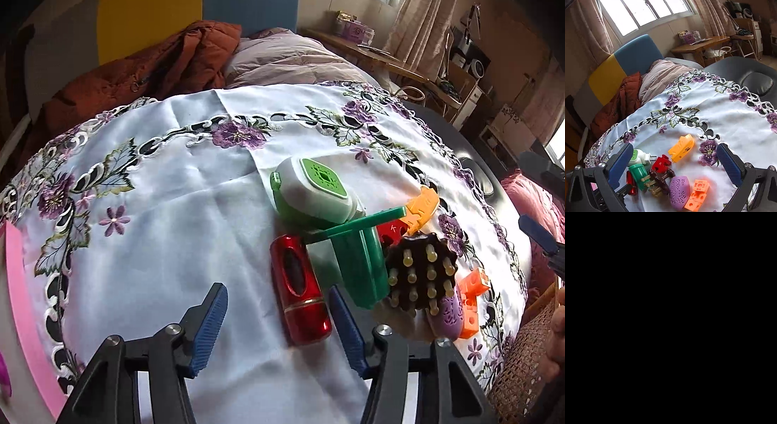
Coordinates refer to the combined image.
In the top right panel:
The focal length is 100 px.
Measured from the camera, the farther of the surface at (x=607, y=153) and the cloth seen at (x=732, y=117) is the surface at (x=607, y=153).
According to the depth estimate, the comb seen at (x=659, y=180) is 140 mm from the camera.
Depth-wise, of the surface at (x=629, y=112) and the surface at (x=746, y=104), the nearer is the surface at (x=746, y=104).
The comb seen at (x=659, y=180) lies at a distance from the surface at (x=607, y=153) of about 316 mm.
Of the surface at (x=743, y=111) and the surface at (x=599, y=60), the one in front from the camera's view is the surface at (x=743, y=111).
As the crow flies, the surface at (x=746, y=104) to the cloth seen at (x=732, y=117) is 66 mm.
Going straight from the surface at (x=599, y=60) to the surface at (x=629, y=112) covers 733 mm.
